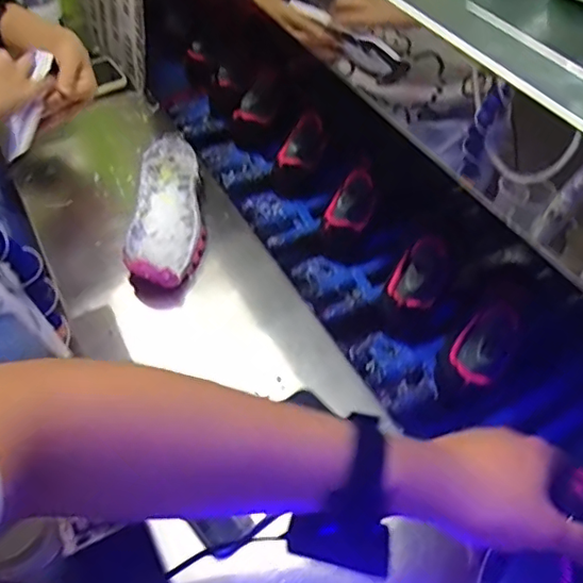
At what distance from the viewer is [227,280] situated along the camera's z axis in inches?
28.62

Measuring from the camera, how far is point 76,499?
0.322 metres

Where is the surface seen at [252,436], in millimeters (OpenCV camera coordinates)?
(-22, 83, 339)

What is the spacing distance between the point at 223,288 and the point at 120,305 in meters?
0.124

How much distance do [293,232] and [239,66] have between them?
0.308 m

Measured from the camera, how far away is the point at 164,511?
1.136 feet

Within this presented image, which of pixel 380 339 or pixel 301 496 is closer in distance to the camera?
pixel 301 496

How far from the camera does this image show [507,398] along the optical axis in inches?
24.96

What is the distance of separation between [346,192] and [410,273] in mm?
149

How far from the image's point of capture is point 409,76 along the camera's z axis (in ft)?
3.490

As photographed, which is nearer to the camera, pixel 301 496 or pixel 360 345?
pixel 301 496

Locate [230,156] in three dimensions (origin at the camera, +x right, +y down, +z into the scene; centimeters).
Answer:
(-9.6, -21.2, 94.2)

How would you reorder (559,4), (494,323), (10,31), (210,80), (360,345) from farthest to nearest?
1. (210,80)
2. (10,31)
3. (360,345)
4. (494,323)
5. (559,4)

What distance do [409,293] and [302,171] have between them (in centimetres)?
27.7

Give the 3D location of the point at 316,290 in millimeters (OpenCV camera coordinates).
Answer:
(32, -1, 753)

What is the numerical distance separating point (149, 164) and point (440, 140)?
1.929 feet

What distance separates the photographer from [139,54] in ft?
3.134

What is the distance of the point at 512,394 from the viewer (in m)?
0.633

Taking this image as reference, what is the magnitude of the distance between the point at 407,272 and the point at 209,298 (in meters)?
0.237

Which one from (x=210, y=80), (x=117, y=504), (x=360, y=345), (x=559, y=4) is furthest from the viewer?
(x=210, y=80)

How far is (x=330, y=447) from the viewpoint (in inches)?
13.50

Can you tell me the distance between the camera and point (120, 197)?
0.827 meters

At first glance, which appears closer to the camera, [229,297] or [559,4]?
[559,4]
